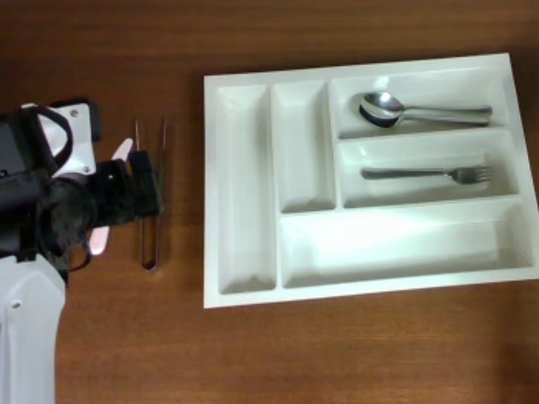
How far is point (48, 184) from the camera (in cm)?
65.2
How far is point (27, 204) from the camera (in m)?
0.54
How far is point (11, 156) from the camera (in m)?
0.57
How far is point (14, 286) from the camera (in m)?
0.49
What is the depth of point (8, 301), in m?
0.48
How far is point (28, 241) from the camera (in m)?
0.51
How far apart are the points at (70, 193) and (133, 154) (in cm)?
9.3
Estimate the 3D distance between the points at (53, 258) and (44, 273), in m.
0.03
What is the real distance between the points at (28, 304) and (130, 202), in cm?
22.6
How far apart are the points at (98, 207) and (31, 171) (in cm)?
11.3
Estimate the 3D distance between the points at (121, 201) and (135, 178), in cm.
2.9
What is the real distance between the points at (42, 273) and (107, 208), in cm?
20.1
